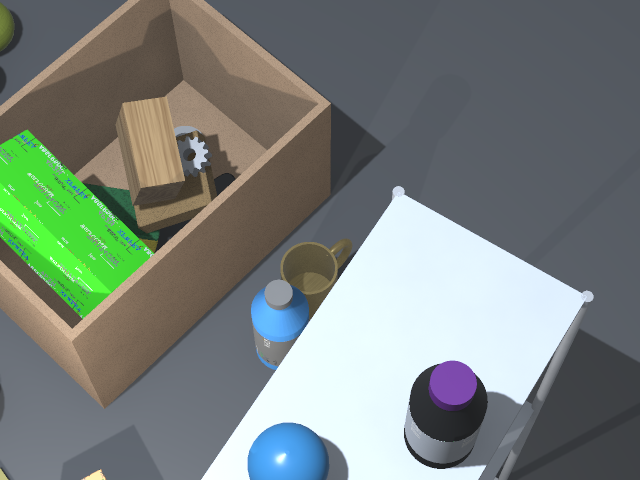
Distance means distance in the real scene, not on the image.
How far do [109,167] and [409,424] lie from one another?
0.851 m

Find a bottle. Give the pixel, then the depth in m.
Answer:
(444,414), 0.866 m

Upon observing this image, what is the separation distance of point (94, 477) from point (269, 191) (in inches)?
14.32

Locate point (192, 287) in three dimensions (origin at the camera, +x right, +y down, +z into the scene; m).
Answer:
(-0.143, 0.053, 1.499)

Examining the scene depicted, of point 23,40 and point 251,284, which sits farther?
point 23,40

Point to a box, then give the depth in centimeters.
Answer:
(63, 226), 138.1 centimeters

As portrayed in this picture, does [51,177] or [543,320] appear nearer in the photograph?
[543,320]

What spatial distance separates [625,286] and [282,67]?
0.493 m

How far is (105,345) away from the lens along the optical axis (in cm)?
141.4

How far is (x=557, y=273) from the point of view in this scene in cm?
160.8

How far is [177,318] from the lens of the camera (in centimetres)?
152.7

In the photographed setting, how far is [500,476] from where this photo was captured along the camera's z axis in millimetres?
1465

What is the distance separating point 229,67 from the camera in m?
1.573

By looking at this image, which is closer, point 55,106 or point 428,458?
point 428,458

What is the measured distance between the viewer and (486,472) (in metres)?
1.219

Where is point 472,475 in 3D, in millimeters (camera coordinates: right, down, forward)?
(108, 167, 945)

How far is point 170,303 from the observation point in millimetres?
1479

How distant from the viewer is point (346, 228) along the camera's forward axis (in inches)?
64.34

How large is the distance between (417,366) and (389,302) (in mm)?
54
